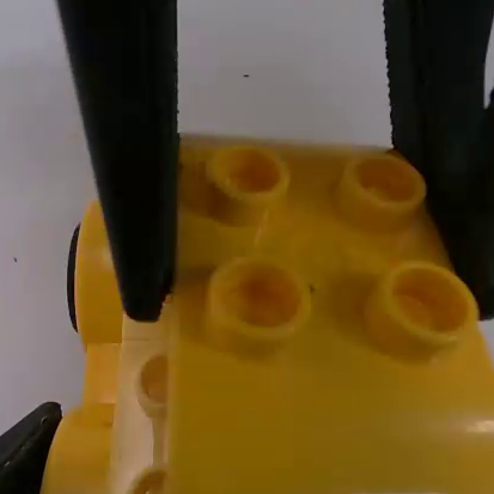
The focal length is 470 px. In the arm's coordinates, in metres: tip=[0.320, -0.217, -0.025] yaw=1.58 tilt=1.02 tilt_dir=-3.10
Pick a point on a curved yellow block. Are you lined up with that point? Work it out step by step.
Curved yellow block: pixel (329, 412)
Going straight down, the gripper lands at: (211, 431)
Error right in the image ~ 0.014 m
Error up in the image ~ -0.009 m, ignoring height (the point only appears above the landing spot because of the viewpoint)
Image right, in the arm's axes = (cos(yaw), sin(yaw)) = (cos(1.58), sin(1.58)) = (-0.009, 1.000)
Image up, in the arm's axes = (-sin(yaw), cos(yaw)) = (-1.000, -0.009)
Move = error right * image right + error up * image up = 0.014 * (-0.009, 1.000) + (-0.009) * (-1.000, -0.009) = (0.009, 0.014) m
Goal = tip + move = (0.320, -0.217) + (0.009, 0.014) = (0.329, -0.203) m
Length of the move = sqrt(0.009**2 + 0.014**2) = 0.017 m
Lined up (within 0.02 m)? 0.017 < 0.02, so yes
